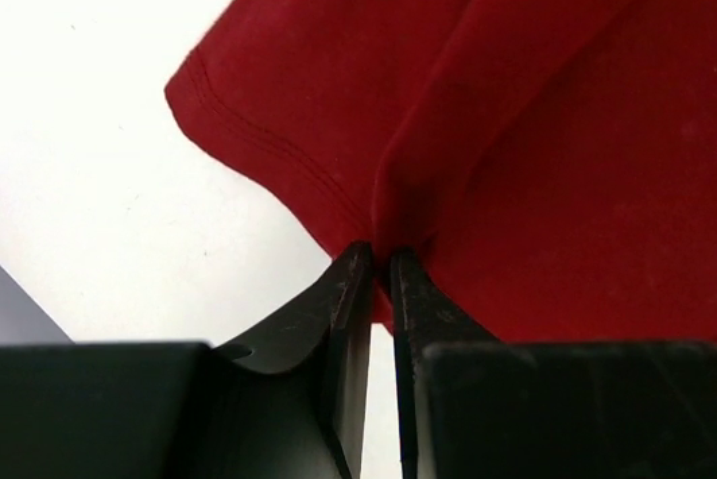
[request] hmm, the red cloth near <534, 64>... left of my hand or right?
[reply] right
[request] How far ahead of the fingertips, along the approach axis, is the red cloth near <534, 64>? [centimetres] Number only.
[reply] 2.6
